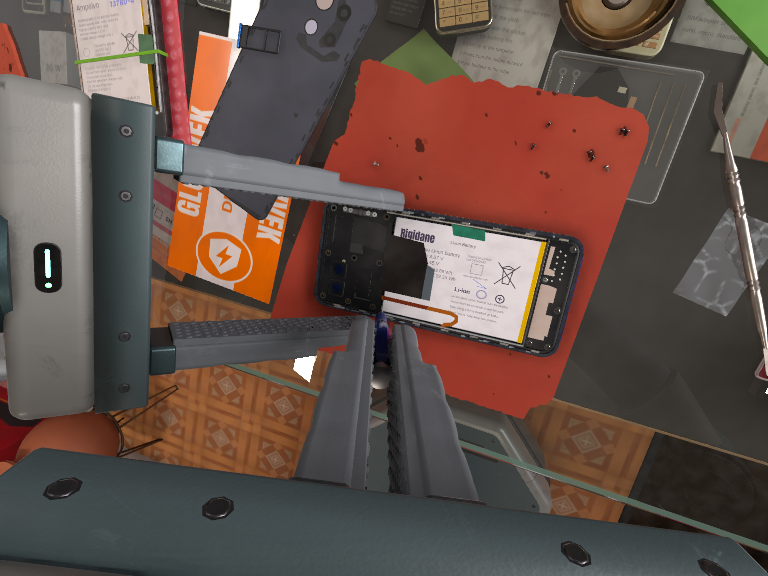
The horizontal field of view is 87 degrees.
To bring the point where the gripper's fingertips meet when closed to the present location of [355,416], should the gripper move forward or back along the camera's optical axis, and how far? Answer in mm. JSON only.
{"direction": "back", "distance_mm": 92}

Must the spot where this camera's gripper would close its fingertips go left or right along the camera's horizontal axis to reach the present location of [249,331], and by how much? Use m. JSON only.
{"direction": "left", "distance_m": 0.070}

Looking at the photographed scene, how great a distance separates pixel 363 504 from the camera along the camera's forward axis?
0.229ft

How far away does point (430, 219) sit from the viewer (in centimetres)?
25.3

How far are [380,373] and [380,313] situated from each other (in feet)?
0.26

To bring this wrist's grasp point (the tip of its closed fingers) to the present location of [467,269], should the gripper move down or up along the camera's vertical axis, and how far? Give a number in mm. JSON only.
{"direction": "up", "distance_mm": 40}

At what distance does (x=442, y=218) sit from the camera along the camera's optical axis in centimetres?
25.1

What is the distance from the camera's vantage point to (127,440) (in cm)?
168.7

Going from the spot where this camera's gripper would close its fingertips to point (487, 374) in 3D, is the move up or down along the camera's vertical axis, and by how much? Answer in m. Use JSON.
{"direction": "down", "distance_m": 0.029}

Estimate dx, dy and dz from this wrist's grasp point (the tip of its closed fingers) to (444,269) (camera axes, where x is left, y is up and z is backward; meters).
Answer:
(-0.040, 0.040, -0.051)

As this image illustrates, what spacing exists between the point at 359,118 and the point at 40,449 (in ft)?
0.79

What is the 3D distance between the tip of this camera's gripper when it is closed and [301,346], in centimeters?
5.1

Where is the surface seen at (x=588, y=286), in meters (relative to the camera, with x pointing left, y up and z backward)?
(-0.122, 0.001, -0.242)

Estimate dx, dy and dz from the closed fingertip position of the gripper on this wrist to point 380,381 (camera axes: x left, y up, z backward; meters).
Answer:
(0.000, -0.011, 0.036)

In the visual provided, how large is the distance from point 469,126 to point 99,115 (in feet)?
0.61

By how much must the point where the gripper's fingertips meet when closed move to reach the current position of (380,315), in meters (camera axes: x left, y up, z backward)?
(0.000, 0.012, -0.037)

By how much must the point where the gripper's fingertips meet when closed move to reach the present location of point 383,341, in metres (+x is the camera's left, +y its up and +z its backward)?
(-0.001, 0.002, 0.008)

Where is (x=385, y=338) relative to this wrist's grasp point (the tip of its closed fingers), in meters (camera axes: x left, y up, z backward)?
(-0.002, 0.003, 0.003)

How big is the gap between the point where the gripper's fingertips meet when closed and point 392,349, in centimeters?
2.6

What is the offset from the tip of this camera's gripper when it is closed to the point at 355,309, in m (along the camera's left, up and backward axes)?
(0.018, 0.014, -0.073)
